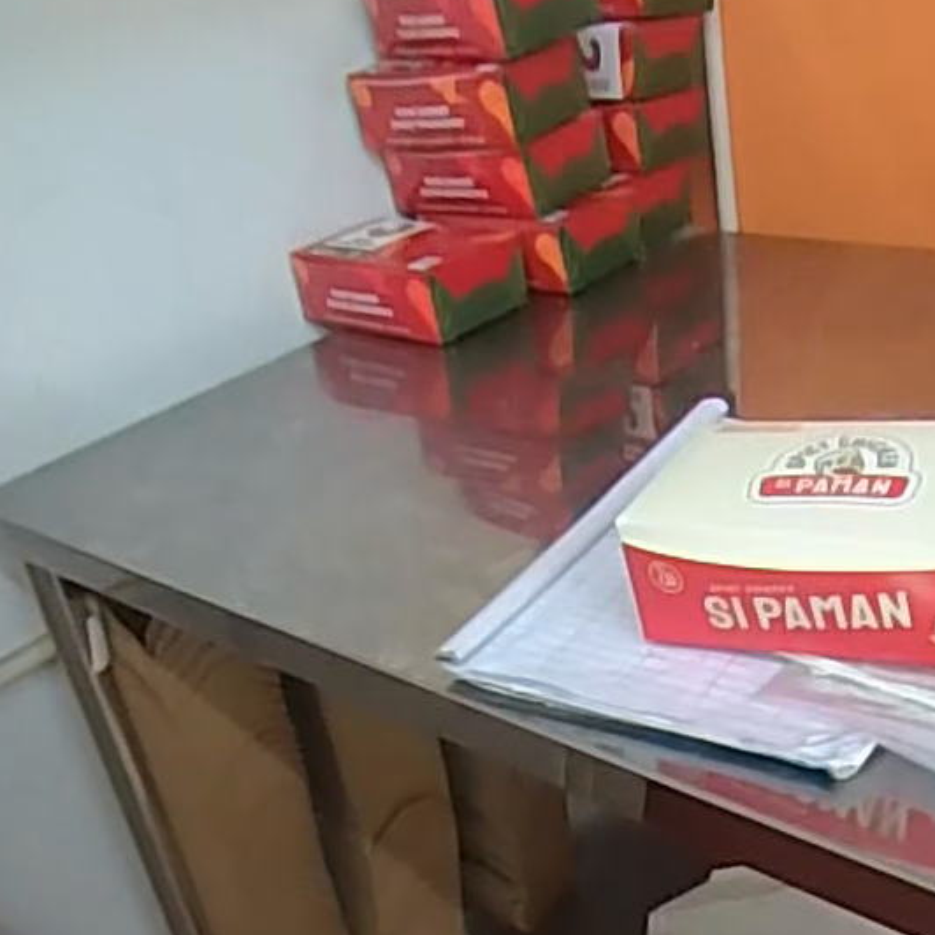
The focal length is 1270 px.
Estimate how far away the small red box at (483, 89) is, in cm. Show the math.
Endpoints: (356, 118), (587, 87)
True span ≈ 20.0 cm
Span in pixels = √((587 - 356)² + (118 - 87)²) = 233 px
Distance from the camera = focal length × true span / span in pixels = 1270 × 20.0 / 233 = 109.0 cm
